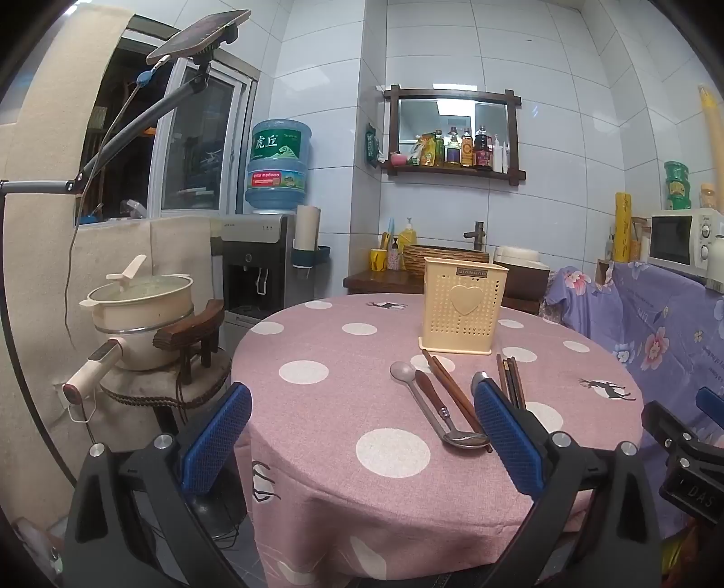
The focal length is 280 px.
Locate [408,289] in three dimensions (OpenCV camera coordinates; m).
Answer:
(0.177, -0.052, 1.056)

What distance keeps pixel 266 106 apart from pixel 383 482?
1.58 metres

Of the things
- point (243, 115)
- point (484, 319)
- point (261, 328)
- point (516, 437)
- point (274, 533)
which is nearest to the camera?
point (516, 437)

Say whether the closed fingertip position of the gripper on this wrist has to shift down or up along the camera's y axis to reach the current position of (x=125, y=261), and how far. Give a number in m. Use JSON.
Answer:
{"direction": "up", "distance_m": 0.171}

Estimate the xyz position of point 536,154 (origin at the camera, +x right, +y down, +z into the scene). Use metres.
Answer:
(0.929, -0.792, 1.108)

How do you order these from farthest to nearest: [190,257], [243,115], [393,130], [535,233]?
[393,130]
[535,233]
[243,115]
[190,257]

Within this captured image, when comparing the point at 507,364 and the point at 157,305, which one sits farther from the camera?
the point at 157,305

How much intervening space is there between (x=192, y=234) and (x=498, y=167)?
142.1cm

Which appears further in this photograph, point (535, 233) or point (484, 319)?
point (535, 233)

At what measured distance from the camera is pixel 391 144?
1.35m

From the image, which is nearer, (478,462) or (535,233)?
(478,462)

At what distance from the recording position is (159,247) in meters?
0.77

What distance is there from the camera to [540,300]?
895 millimetres

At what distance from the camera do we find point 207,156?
95.9cm

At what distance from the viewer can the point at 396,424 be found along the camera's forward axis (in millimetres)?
273

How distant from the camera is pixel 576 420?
0.25 meters

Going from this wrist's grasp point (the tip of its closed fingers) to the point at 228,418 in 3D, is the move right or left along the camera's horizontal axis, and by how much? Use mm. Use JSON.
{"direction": "left", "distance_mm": 47}

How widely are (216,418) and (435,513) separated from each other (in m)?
0.18

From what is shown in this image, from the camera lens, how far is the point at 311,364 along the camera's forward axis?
0.40 metres

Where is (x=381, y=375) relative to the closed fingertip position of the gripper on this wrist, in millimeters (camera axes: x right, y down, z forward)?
(27, 67, 250)

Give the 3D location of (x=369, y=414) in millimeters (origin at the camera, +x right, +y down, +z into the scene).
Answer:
(8, 124, 290)

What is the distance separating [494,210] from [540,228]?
0.28 metres

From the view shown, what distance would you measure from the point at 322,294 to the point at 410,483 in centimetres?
111.0

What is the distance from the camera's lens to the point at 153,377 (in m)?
0.45

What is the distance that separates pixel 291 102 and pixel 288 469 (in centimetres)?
148.1

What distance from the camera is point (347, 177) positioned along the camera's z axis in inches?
43.31

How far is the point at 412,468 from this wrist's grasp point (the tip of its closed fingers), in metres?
0.14
